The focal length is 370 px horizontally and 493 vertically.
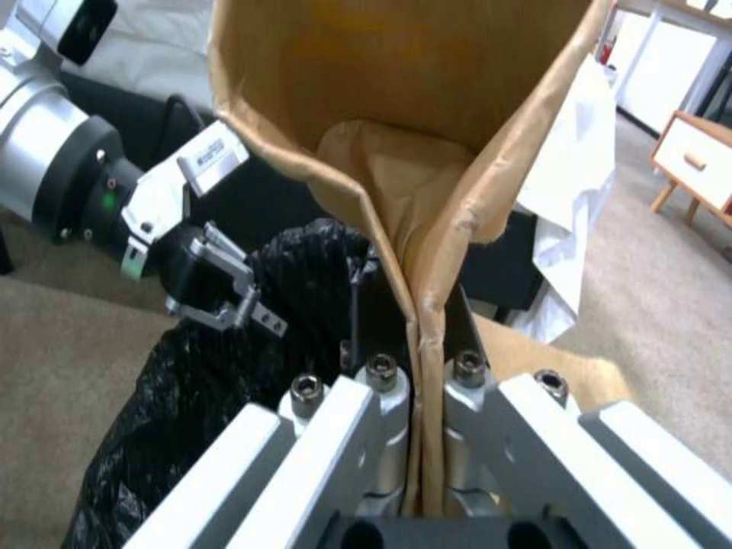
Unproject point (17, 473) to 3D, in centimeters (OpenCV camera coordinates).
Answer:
(-48.1, 20.3, 50.6)

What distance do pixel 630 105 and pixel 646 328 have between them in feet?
10.551

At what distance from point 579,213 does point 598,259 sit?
0.982m

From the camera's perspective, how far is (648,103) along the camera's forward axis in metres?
3.352

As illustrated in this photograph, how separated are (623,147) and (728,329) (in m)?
1.854

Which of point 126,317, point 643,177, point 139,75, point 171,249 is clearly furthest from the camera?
point 643,177

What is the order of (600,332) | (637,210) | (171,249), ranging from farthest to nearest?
(637,210), (600,332), (171,249)

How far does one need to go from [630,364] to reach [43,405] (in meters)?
1.318

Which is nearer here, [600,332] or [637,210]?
[600,332]

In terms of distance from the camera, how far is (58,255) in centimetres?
76.5

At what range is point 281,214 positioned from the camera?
63.2cm

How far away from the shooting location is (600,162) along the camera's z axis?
58.0cm

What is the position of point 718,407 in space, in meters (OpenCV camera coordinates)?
(0.943, 0.265, 0.988)

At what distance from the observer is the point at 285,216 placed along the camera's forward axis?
0.634m

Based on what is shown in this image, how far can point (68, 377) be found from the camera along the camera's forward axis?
607mm

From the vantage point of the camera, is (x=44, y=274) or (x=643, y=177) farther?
(x=643, y=177)

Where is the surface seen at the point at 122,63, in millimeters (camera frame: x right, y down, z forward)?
(-355, -231, 531)

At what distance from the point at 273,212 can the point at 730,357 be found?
143.9cm

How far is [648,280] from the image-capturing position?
1394 mm

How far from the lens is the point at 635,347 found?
1.077 metres

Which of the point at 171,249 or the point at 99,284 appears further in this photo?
the point at 99,284

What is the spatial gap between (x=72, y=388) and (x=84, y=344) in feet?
0.257

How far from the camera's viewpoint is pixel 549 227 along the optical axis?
59.3cm
